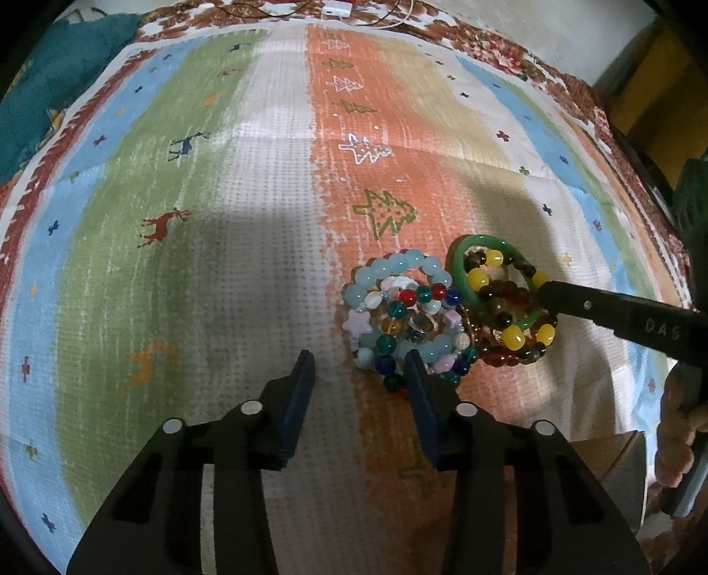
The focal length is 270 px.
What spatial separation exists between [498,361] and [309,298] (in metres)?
0.118

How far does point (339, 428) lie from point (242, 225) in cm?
12.2

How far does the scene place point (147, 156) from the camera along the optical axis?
0.149 meters

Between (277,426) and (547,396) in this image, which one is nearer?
(277,426)

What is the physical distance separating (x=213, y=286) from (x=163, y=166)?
0.383 ft

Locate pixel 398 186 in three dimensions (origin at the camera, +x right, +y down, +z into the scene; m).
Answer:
(0.029, -0.076, 0.185)

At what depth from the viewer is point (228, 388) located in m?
0.111

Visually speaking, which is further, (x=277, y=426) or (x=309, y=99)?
(x=309, y=99)

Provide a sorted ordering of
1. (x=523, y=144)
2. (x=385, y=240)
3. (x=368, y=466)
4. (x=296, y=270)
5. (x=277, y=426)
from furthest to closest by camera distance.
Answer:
(x=523, y=144) → (x=385, y=240) → (x=296, y=270) → (x=368, y=466) → (x=277, y=426)

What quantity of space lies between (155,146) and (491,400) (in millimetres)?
310

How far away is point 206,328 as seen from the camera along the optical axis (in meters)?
0.119

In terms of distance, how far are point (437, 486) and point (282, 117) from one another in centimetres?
28.3

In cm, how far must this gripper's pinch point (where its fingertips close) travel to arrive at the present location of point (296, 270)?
5.8

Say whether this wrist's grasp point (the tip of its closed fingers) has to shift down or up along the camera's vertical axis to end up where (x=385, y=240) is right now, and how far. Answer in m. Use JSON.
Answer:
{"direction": "up", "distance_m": 0.066}

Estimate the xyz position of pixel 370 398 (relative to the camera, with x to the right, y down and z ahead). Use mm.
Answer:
(6, 52, 125)

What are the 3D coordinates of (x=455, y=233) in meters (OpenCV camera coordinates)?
(0.068, -0.041, 0.180)

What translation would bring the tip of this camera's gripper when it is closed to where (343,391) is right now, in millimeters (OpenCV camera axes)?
(-7, 13, -7)

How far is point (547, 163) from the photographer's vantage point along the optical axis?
0.912ft

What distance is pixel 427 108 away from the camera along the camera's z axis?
9.97 inches

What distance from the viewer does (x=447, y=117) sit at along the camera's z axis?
0.836 feet

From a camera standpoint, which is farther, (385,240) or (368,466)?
(385,240)

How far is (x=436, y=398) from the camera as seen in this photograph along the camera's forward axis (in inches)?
3.42

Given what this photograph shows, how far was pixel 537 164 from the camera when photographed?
0.870 ft

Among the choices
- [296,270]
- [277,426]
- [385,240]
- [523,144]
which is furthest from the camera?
[523,144]

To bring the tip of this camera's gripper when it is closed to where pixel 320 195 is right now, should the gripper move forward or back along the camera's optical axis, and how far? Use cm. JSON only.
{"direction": "forward", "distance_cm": 3.5}

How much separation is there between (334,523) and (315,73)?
0.396m

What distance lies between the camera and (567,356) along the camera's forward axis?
0.541ft
